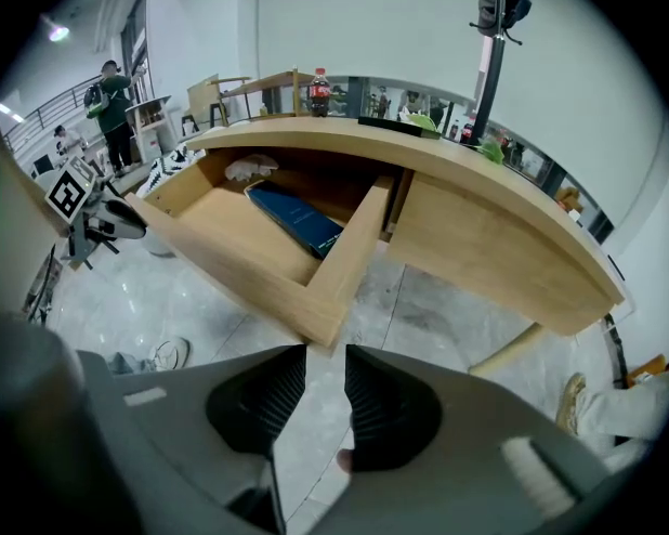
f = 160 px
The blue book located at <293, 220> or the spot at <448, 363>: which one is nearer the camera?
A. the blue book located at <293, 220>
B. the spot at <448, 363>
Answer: A. the blue book located at <293, 220>
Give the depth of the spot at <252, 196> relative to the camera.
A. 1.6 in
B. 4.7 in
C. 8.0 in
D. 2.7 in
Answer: C. 8.0 in
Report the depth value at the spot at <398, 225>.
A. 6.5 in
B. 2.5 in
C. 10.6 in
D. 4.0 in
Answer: A. 6.5 in
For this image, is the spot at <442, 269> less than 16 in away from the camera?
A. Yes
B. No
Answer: A. Yes
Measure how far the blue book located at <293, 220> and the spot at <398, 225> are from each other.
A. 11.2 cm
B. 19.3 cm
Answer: A. 11.2 cm
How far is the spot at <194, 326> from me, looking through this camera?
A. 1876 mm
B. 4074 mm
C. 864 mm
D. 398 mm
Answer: D. 398 mm
